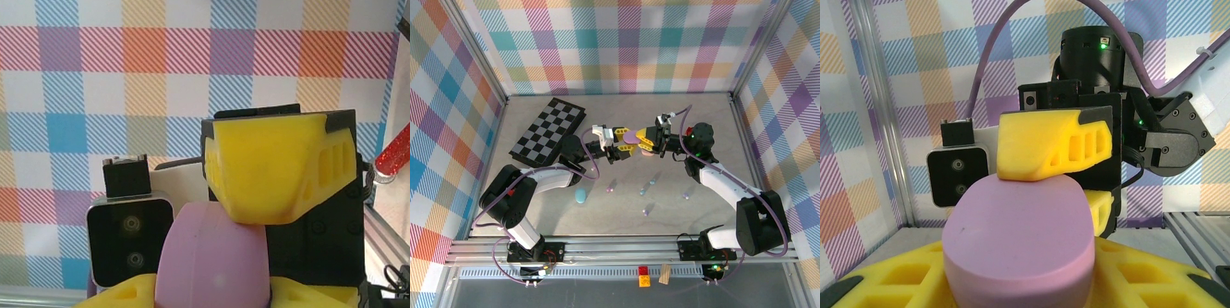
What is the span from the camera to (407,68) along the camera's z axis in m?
0.60

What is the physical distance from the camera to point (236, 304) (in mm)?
80

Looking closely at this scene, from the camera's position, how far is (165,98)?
75.0 centimetres

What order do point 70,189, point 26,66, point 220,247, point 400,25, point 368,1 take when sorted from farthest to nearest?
1. point 70,189
2. point 26,66
3. point 368,1
4. point 400,25
5. point 220,247

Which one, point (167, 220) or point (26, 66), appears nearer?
point (167, 220)

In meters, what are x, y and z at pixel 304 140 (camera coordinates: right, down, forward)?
(0.026, -0.004, 0.094)

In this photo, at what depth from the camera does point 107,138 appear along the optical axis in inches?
30.75

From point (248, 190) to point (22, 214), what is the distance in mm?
883

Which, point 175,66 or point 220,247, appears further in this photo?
point 175,66

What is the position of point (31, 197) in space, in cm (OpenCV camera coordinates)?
(-39.9, 10.0, 83.2)

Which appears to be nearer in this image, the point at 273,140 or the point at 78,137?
the point at 273,140

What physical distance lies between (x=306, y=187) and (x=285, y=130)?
0.051 ft

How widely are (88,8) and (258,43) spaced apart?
341 mm

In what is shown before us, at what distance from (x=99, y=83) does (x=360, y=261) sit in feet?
2.26

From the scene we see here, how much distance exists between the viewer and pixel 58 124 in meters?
0.78

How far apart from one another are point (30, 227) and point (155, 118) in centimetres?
40.6

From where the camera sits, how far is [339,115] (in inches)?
4.44

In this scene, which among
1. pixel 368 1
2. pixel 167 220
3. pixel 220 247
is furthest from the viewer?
pixel 368 1

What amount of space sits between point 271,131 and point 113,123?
70.9cm

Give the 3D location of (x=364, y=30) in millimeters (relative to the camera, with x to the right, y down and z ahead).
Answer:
(304, -236, 692)

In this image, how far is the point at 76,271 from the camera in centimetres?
87.5

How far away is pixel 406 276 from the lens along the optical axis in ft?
1.82

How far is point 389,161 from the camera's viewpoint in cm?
57.5
